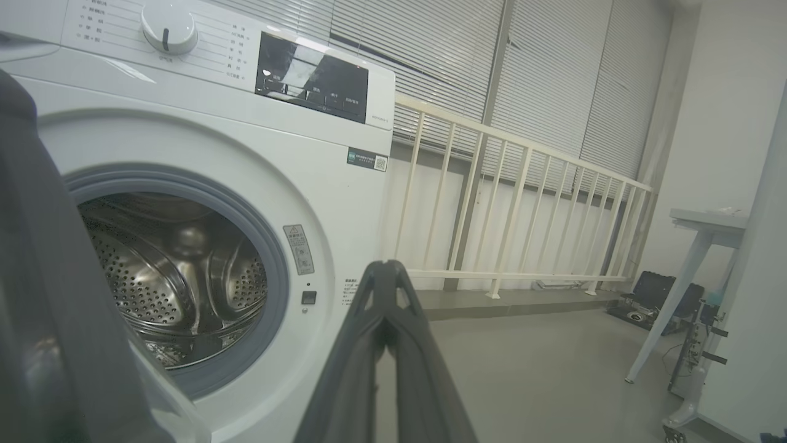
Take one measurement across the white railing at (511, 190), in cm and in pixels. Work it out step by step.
True size ≈ 77.3 cm
Endpoints: (489, 279), (525, 138)
Apparent size = √((525 - 489)² + (279 - 138)²) = 146 px
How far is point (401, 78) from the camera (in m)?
1.378
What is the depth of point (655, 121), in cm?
231.3
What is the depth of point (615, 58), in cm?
199.0
